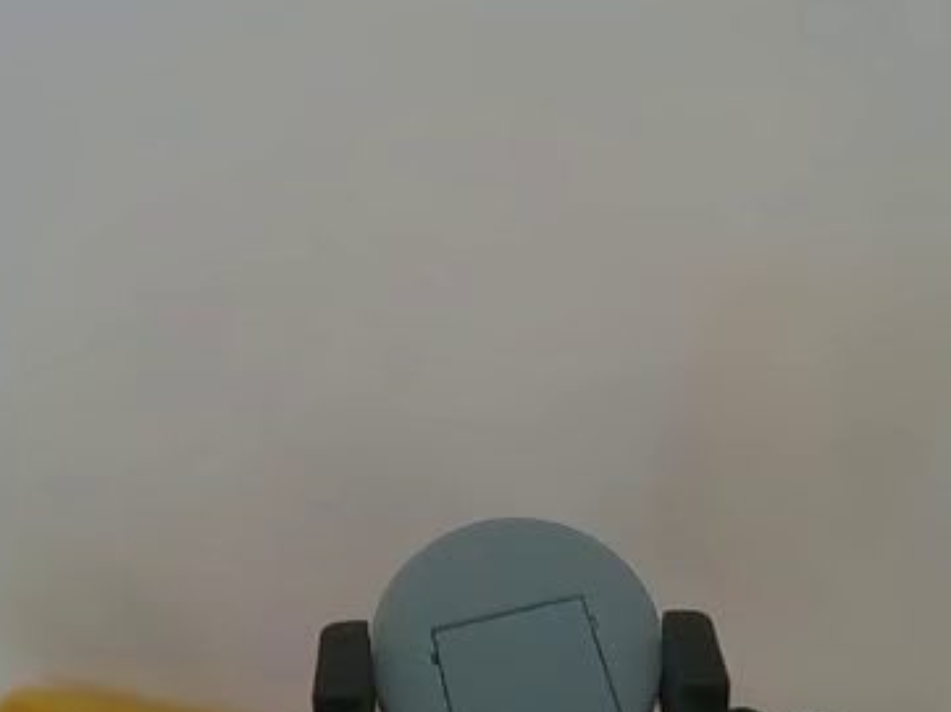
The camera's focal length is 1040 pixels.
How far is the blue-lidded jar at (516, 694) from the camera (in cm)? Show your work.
Real size ≈ 4.3 cm
Endpoints: (379, 694), (655, 694)
Size in pixels = 655 - 379 = 276 px
Depth = focal length × real size / size in pixels = 1040 × 4.3 / 276 = 16.2 cm
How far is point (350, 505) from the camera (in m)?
0.37
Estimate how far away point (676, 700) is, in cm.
15.7
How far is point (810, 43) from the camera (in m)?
0.22
